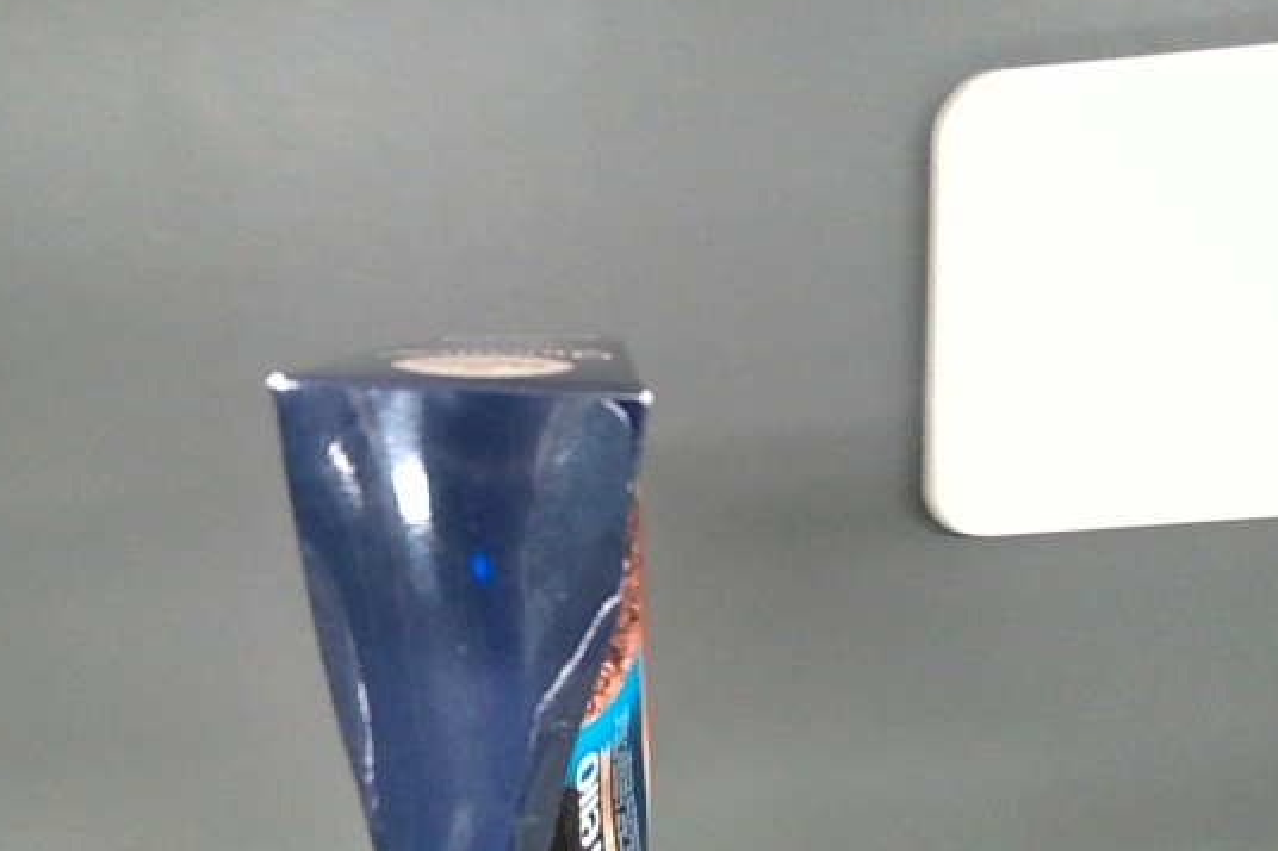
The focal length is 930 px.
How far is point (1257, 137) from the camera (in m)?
0.513
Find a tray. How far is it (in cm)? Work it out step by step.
Pixel: (1117, 299)
Opposite edges: (1113, 60), (1113, 528)
Size in pixels = 528 - 60 = 468 px
Real size ≈ 27.0 cm
Distance from the camera = focal length * real size / size in pixels = 930 * 27.0 / 468 = 53.7 cm
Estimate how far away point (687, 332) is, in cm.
55.9
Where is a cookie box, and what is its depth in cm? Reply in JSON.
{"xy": [466, 635], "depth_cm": 11.2}
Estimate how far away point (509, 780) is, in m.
0.115
